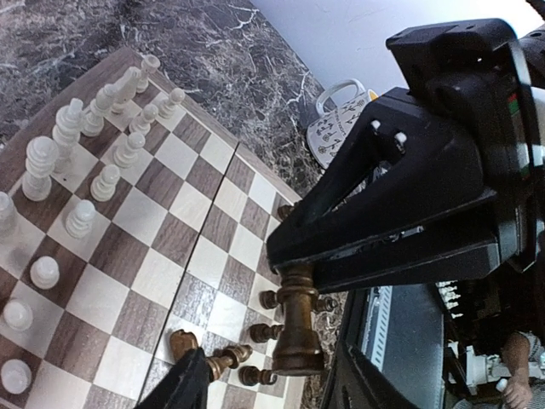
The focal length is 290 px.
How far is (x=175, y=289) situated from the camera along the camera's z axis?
0.178m

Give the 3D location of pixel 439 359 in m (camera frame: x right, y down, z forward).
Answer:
(0.441, 0.387, 0.579)

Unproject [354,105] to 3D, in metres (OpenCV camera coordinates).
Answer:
(0.124, -0.139, 0.377)

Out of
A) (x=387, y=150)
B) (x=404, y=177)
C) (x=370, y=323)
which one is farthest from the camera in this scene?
(x=370, y=323)

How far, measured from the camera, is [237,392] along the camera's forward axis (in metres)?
0.178

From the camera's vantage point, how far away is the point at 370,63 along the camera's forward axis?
588 mm

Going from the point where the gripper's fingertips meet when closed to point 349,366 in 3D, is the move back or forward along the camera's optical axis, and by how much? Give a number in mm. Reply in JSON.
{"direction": "back", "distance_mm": 18}

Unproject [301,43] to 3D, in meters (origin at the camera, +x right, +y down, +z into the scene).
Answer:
(0.085, -0.380, 0.612)

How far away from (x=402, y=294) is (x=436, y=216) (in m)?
0.507

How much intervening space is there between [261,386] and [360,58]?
65.7cm

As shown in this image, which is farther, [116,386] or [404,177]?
[116,386]

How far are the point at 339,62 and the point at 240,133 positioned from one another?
0.429 metres

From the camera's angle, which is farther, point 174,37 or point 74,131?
point 174,37

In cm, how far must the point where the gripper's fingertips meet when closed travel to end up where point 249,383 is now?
11.3

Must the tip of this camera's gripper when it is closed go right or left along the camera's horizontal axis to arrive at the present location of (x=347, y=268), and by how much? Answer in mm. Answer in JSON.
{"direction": "right", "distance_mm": 27}

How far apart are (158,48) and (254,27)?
0.266 meters

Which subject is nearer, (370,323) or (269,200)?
(269,200)

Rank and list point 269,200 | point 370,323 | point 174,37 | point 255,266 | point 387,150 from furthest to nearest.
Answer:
point 370,323, point 174,37, point 269,200, point 255,266, point 387,150

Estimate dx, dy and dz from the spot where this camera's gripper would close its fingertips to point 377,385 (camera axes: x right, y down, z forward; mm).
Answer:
(27, -7, -30)

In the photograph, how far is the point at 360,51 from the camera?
22.80 inches

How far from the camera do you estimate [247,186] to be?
26.3 cm

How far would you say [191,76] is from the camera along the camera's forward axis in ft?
0.984

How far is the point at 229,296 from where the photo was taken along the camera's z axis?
0.206 metres

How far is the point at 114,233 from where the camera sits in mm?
161

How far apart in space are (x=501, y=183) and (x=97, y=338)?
0.190 metres

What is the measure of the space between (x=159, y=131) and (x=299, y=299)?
17.2 centimetres

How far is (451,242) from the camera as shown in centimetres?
8.2
